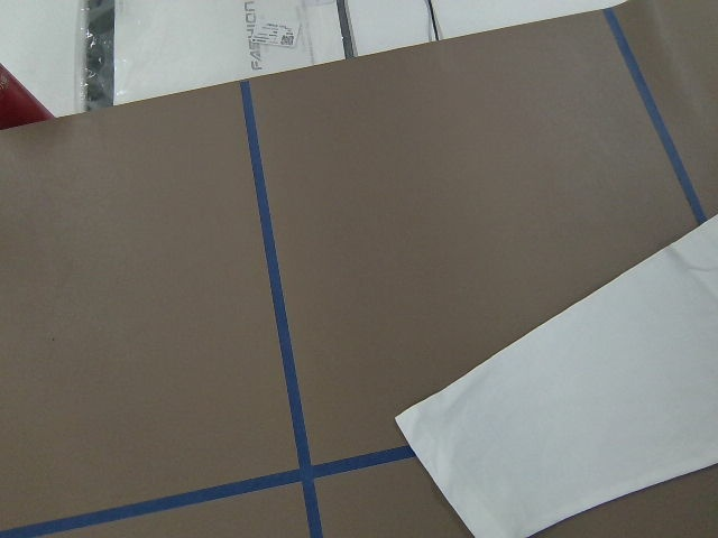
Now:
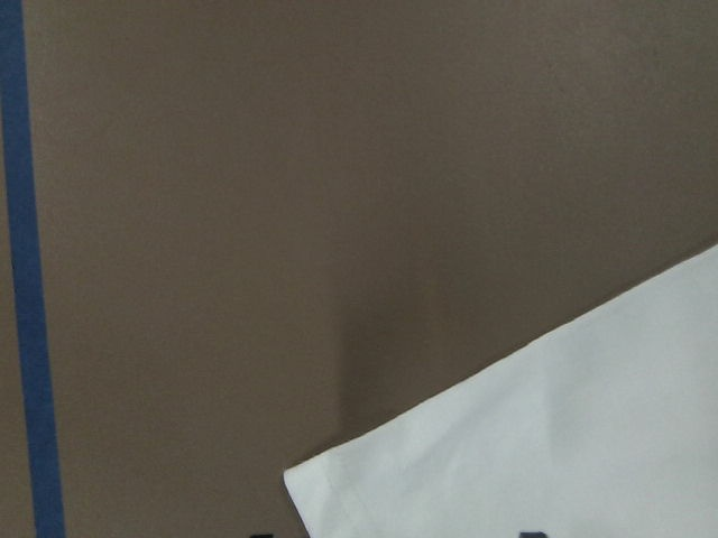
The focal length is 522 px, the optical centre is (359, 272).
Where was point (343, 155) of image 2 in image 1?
[404, 285]
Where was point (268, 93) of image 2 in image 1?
[372, 264]
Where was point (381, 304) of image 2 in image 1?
[427, 345]
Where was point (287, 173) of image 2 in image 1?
[382, 295]
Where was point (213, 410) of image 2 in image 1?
[362, 394]
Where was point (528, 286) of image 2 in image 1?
[488, 332]
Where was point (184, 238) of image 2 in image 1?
[344, 325]
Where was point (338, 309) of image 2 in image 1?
[409, 348]
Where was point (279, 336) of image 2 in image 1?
[386, 361]
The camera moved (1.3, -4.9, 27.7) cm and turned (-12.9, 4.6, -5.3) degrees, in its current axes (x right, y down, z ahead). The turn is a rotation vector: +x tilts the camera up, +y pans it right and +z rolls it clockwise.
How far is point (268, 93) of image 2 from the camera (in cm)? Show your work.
Same point in image 1: (372, 264)
Lens distortion: small
With the camera's turn undone = (372, 264) rotated by (12.9, -4.6, 5.3) degrees = (336, 143)
Parallax in x = 336 − 268 = 68 px
Pixels from centre = 336 − 359 = -23 px
Depth = (focal length × move right − pixels from centre × move ahead) / parallax = (522 × 1.3 − (-23) × 27.7) / 68 = (678.6 − (-637.1)) / 68 = 1315.7 / 68 = 19.3 cm
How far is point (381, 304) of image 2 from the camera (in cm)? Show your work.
Same point in image 1: (427, 345)
Lens distortion: small
With the camera's turn undone = (427, 345) rotated by (12.9, -4.6, 5.3) degrees = (383, 231)
Parallax in y = 231 − 304 = -73 px
Pixels from centre = 231 − 272 = -41 px
Depth = (focal length × move down − pixels from centre × move ahead) / parallax = (522 × (-4.9) − (-41) × 27.7) / (-73) = (-2557.8 − (-1135.7)) / (-73) = -1422.1 / (-73) = 19.5 cm
